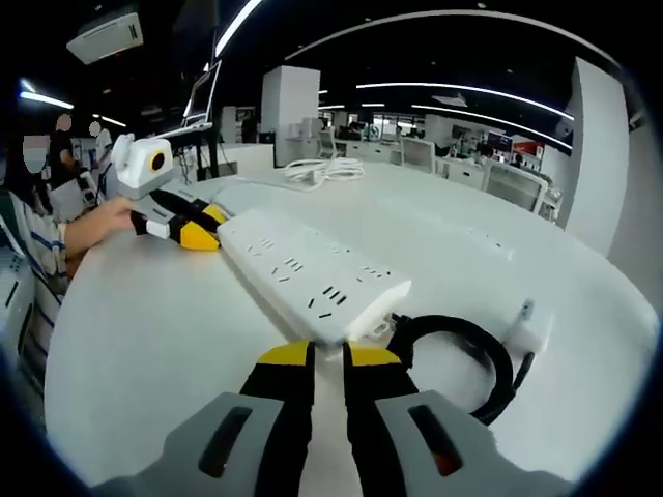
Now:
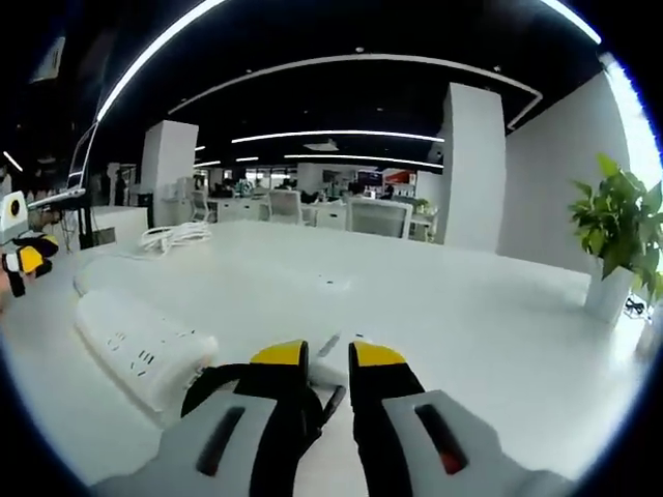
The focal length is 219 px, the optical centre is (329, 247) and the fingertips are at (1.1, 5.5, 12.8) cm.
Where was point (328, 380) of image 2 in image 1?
[526, 345]
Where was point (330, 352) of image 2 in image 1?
[531, 317]
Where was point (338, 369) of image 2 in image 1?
[537, 335]
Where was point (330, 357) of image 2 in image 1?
[532, 322]
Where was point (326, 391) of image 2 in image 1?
[517, 357]
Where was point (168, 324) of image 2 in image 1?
[357, 258]
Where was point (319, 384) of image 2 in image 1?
[513, 348]
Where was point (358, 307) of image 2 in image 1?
[525, 278]
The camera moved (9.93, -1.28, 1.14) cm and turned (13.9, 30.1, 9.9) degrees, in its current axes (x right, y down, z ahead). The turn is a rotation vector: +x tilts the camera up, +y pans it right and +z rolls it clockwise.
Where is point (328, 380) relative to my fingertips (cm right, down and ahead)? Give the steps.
Match in image 1: (526, 345)
Lens distortion: too large to triangulate
Estimated depth ≈ 14.0 cm
Right of the camera ≈ -0.1 cm
Down from the camera ≈ 9.8 cm
From the fingertips = (right, down, depth) - fingertips = (-0.1, 9.8, 14.0) - (1.1, 5.5, 12.8) = (-1.2, 4.3, 1.2) cm
Between the fingers? no
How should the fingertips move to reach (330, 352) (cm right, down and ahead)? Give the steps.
Match in image 1: (531, 317)
Lens distortion: too large to triangulate
Estimated depth ≈ 15.8 cm
Right of the camera ≈ 0.1 cm
Down from the camera ≈ 8.2 cm
From the fingertips = (right, down, depth) - fingertips = (0.1, 8.2, 15.8) - (1.1, 5.5, 12.8) = (-1.0, 2.7, 3.0) cm
Between the fingers? no
